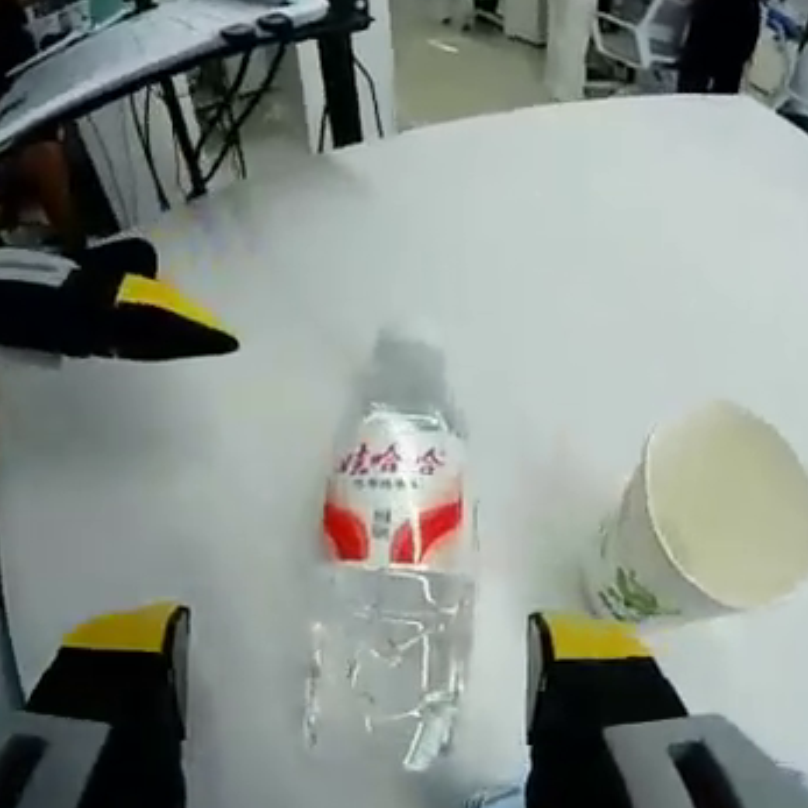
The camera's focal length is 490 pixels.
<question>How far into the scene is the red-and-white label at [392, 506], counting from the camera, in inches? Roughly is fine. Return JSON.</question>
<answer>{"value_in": 6}</answer>
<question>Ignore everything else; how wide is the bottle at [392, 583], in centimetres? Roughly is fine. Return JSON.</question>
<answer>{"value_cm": 5}</answer>
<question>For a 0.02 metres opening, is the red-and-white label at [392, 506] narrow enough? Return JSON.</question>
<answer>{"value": false}</answer>
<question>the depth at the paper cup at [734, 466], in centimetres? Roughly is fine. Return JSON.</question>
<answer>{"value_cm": 13}</answer>
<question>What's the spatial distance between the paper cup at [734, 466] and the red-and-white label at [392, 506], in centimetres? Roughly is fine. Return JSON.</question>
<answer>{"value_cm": 12}</answer>
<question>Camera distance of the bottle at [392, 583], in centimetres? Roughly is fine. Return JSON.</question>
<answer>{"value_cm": 14}</answer>
